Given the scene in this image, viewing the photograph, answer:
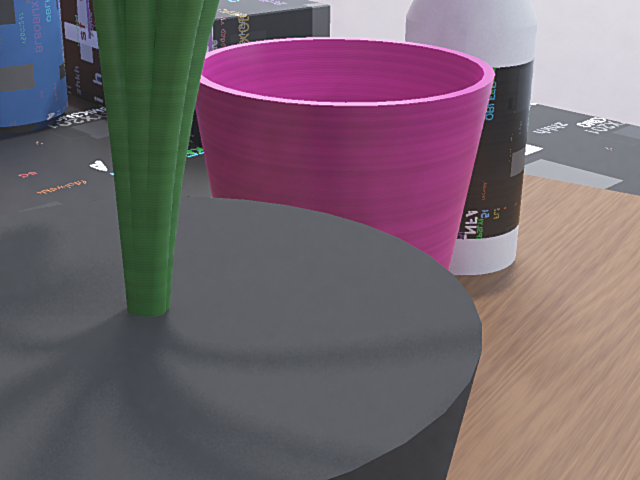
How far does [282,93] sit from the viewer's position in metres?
0.35

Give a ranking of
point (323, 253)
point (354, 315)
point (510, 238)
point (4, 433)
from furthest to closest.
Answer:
point (510, 238)
point (323, 253)
point (354, 315)
point (4, 433)

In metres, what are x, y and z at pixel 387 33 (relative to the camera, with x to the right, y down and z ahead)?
(0.195, -0.597, 2.952)

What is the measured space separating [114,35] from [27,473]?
5.9 centimetres

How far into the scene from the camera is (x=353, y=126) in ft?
0.88

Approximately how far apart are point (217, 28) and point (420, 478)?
0.43 m

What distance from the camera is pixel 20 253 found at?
0.17 metres

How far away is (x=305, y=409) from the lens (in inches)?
5.09

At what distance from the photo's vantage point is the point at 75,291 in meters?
0.16

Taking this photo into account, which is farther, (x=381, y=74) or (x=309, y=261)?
(x=381, y=74)

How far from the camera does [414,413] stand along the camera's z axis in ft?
0.42

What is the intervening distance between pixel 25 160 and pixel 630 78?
2470mm

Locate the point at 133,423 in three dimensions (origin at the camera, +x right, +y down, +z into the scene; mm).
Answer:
(-23, 23, 126)

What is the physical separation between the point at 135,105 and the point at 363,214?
0.485 ft

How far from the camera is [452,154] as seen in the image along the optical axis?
11.32 inches

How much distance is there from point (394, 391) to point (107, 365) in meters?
0.04

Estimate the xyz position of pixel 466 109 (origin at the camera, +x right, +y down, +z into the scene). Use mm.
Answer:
(41, -36, 283)

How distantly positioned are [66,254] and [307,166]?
0.11m

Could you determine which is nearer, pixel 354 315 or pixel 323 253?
pixel 354 315

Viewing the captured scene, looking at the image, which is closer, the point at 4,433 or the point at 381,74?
the point at 4,433

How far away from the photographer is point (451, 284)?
165mm

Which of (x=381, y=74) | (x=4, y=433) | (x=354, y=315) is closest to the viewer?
(x=4, y=433)

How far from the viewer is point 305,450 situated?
0.12 m
